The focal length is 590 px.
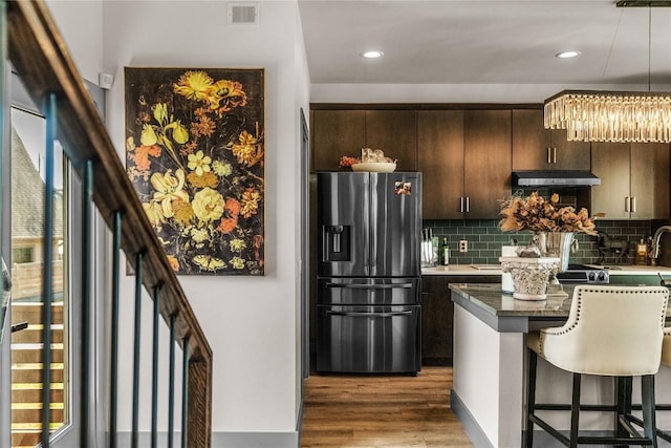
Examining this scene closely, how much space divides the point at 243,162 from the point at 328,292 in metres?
1.97

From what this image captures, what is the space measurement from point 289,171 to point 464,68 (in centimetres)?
253

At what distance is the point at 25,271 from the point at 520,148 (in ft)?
14.0

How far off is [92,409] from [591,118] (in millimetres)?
3288

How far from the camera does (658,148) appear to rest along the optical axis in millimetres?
5371

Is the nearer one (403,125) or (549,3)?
(549,3)

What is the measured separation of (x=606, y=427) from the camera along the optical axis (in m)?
3.12

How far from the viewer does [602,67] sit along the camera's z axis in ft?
16.3

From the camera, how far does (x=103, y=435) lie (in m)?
3.29

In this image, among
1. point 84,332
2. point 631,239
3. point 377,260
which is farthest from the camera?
point 631,239

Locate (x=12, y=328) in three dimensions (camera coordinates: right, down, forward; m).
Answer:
(-1.31, 0.42, 2.39)

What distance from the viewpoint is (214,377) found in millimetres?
3197

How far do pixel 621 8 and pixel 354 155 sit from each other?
253 cm

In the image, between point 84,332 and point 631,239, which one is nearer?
point 84,332

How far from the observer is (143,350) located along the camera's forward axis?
323 cm

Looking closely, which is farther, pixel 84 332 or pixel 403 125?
pixel 403 125

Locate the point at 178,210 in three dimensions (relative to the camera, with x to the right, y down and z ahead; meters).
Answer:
(-0.83, -0.07, 3.12)

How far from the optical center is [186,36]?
317 cm

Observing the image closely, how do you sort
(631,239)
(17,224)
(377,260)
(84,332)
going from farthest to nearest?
(631,239) > (377,260) > (17,224) > (84,332)

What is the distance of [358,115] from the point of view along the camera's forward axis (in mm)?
5398

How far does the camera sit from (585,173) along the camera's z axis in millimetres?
5309

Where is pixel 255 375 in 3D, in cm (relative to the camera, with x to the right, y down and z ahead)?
(-44, 82, 320)

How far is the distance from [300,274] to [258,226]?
2.89 feet
